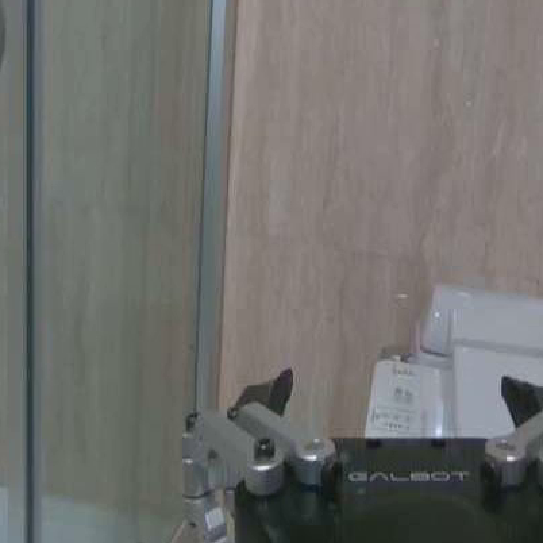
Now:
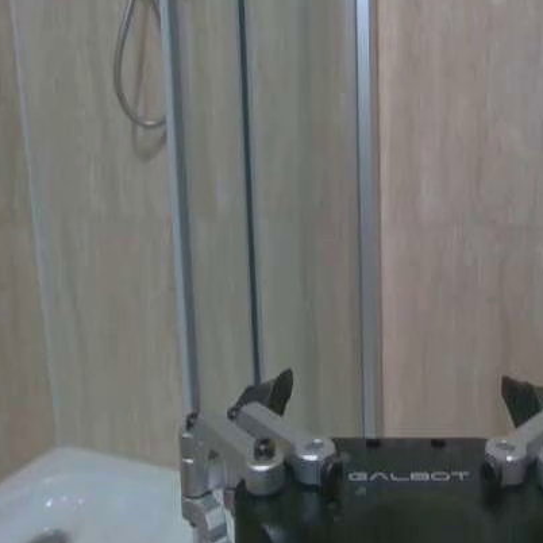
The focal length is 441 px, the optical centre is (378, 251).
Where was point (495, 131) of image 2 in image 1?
[344, 157]
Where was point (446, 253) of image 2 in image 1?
[289, 268]
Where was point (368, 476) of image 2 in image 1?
on the gripper
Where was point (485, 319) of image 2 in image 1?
[322, 337]
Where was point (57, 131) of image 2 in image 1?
out of view
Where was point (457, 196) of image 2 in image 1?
[303, 214]
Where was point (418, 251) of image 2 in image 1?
[261, 263]
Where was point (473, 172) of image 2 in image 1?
[320, 193]
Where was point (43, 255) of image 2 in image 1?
out of view
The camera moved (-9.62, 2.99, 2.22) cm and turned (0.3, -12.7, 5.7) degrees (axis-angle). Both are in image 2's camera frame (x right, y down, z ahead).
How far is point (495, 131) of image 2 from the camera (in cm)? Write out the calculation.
In image 1: (344, 157)
Lens distortion: small, but non-square pixels can throw off triangulation
Depth ≈ 72.1 cm
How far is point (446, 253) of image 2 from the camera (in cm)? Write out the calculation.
In image 1: (289, 268)
Lens distortion: small
Corrected for the turn = (289, 268) rotated by (-0.3, 12.7, -5.7) degrees = (390, 274)
Shift in x = 390 - 446 = -56 px
Pixels from centre = 390 - 378 = 12 px
Depth = (focal length * move right - pixels from centre * move ahead) / shift = (441 * (-9.62) - 12 * 2.22) / (-56) = (-4242.42 - 26.64) / (-56) = -4269.06 / (-56) = 76.2 cm
